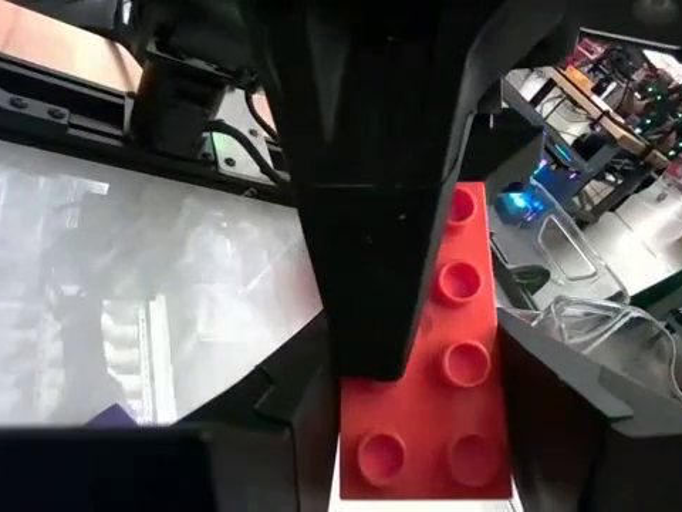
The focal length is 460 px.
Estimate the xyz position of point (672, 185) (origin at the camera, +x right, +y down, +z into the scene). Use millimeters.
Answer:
(2783, -590, 3724)

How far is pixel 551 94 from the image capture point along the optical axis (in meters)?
3.90

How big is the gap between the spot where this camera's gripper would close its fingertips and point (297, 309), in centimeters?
23.4

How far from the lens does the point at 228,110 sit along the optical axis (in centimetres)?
43.7

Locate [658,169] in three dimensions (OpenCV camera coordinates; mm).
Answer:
(2347, -635, 3287)

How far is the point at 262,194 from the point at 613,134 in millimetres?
3286

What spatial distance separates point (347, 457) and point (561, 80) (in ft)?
12.81

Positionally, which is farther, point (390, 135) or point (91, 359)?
point (91, 359)

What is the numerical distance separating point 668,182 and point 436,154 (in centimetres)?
462.1

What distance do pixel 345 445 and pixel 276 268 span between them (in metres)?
0.27

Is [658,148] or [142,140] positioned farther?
[658,148]

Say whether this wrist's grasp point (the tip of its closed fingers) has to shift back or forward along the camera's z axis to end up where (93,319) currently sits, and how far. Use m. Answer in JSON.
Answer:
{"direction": "forward", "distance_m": 0.144}

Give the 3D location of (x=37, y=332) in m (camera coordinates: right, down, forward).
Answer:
(-0.150, 0.038, 0.233)

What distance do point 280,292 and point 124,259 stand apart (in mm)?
106

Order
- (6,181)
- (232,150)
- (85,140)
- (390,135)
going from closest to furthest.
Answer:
(390,135), (6,181), (85,140), (232,150)

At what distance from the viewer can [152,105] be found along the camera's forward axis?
0.33 m

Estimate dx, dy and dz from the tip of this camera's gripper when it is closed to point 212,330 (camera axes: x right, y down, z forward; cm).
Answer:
(-9.4, 2.7, 17.8)

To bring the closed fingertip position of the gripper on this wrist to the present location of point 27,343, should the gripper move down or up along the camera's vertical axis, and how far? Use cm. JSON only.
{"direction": "down", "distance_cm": 2.3}

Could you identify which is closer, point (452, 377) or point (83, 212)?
point (452, 377)

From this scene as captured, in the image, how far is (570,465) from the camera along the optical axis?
65mm

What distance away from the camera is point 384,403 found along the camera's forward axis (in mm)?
89

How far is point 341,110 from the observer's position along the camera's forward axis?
0.07 m

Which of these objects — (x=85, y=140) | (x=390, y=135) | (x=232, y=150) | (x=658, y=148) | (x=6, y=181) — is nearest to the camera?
(x=390, y=135)

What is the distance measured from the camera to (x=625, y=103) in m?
3.16

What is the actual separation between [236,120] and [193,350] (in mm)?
243

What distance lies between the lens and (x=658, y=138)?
3.21 m

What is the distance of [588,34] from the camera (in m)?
0.14
